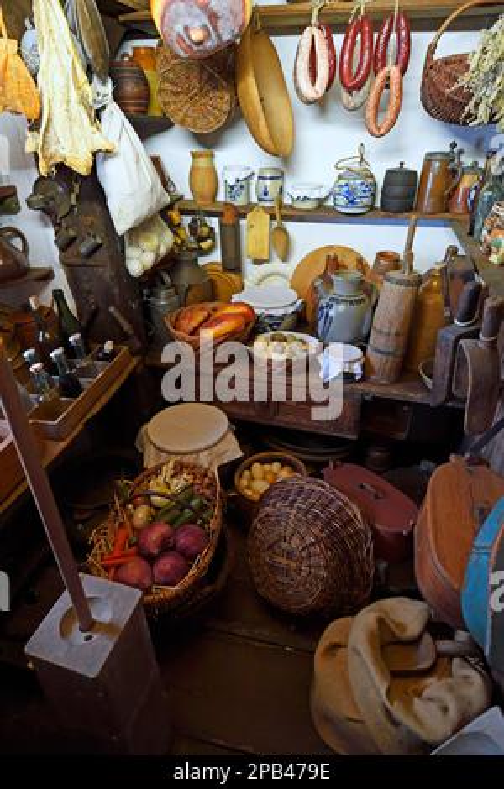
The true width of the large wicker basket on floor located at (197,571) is 1.3 ft.
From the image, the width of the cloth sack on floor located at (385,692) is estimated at 1.3 ft.
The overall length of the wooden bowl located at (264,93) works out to 1.6 ft.
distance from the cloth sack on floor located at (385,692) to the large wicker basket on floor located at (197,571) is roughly 2.1 ft
